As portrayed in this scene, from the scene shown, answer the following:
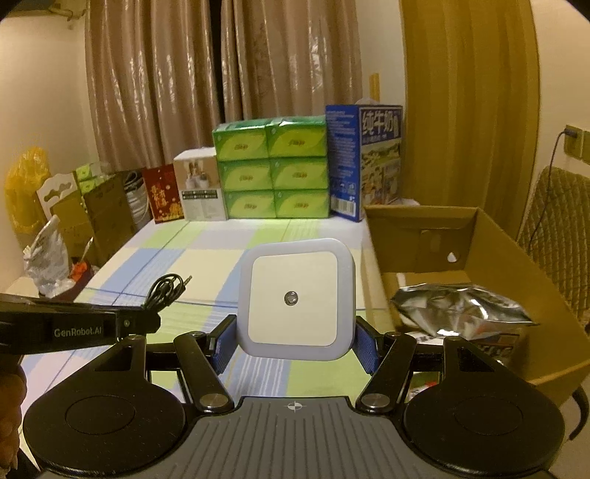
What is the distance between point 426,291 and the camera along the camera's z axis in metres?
0.264

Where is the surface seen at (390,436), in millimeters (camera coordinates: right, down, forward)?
(20, 37, 45)

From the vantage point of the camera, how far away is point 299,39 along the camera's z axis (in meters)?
1.155

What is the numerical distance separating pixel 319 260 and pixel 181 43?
5.769 ft

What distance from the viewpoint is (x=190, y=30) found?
110.5 centimetres

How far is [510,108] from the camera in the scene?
556 millimetres

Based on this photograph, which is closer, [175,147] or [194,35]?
[194,35]

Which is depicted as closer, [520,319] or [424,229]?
[520,319]

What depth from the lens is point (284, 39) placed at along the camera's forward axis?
1183 mm

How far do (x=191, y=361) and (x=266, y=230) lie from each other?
0.582 metres

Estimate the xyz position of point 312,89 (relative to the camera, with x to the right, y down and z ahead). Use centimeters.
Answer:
(9.8, -88.7, 129.4)

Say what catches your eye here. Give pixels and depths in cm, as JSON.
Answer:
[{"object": "open cardboard box", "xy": [516, 258], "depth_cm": 28.0}, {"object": "crumpled silver foil bag", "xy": [461, 310], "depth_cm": 25.2}, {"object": "white square night light", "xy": [295, 299], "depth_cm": 12.7}]

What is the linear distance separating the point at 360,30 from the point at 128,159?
168.3 centimetres

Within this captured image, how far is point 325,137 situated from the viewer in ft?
1.845

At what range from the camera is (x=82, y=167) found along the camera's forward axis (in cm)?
114.2

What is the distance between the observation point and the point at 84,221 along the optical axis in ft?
3.254

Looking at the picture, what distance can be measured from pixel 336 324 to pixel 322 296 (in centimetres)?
1.4

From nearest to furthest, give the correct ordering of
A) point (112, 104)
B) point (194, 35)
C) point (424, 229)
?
point (424, 229)
point (194, 35)
point (112, 104)
